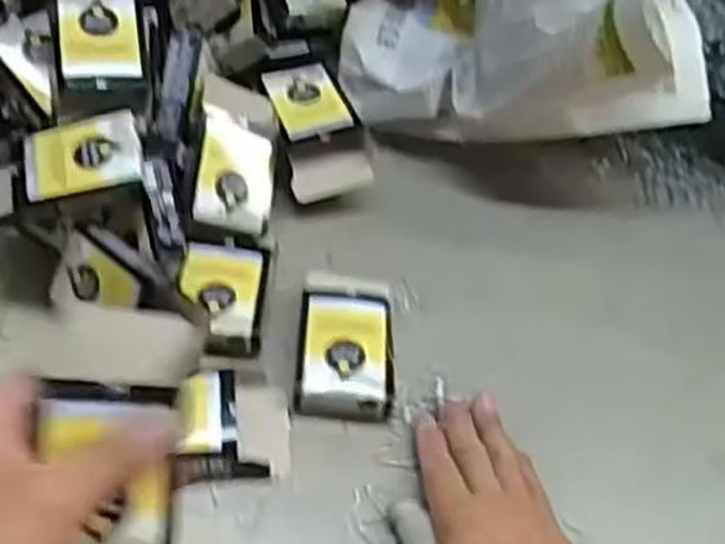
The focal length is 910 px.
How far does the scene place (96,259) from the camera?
0.495 meters

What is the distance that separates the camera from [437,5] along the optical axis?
26.86 inches

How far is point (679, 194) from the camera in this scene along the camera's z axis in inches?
26.49

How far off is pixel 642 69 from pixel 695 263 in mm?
156

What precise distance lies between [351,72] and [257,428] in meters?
0.294

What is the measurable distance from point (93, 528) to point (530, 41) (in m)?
0.397

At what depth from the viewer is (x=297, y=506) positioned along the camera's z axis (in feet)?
1.517

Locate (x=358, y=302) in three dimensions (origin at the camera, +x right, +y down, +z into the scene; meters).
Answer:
(-0.003, 0.018, 0.525)

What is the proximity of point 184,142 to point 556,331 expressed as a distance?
258mm

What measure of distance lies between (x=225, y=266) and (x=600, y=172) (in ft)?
1.002

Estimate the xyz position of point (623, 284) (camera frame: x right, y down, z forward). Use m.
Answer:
(0.170, 0.010, 0.603)

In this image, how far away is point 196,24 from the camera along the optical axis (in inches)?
25.70

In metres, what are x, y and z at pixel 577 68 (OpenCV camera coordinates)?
(0.125, -0.118, 0.544)

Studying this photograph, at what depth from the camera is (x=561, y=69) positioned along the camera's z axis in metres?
0.552

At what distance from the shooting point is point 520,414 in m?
0.529

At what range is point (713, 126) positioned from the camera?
686 mm

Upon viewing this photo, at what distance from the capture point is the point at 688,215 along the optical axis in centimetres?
66.3

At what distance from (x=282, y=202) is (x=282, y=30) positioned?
5.63 inches
